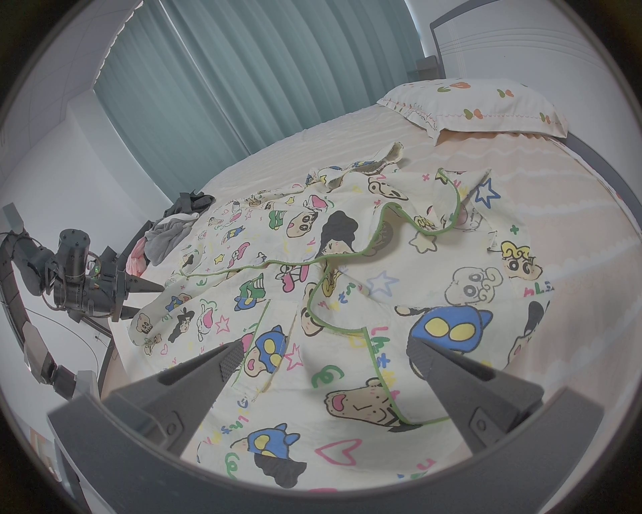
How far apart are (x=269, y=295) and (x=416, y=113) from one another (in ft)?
1.682

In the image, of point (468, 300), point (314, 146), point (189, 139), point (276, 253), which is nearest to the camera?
point (468, 300)

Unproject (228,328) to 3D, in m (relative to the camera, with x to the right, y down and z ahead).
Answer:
(-0.101, 0.078, 0.169)

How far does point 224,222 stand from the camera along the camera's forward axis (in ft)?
1.233

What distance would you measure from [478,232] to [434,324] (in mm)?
103

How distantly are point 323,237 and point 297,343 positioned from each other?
9.9cm

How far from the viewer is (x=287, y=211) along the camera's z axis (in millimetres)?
252

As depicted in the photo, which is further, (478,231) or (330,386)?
(478,231)

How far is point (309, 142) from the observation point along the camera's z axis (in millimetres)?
625

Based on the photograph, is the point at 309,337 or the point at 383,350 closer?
the point at 383,350

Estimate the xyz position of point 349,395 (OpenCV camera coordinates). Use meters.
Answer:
(0.018, 0.086, 0.090)

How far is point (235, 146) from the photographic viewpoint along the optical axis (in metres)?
1.344

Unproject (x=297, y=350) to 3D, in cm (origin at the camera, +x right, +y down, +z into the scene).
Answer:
(-1.9, 7.3, 12.5)

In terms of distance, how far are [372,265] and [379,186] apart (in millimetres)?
92

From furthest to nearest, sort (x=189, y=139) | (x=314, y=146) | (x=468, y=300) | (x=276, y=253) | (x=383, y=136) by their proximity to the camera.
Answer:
1. (x=189, y=139)
2. (x=314, y=146)
3. (x=383, y=136)
4. (x=276, y=253)
5. (x=468, y=300)

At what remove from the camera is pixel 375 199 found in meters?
0.167

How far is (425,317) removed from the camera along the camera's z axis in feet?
0.313

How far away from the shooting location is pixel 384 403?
7.9cm

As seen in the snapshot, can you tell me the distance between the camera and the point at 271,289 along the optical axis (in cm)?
18.1

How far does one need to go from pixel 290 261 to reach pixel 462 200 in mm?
183

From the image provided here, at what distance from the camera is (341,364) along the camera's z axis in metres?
0.104

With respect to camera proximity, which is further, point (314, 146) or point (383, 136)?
point (314, 146)

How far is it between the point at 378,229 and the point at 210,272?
10.16 inches
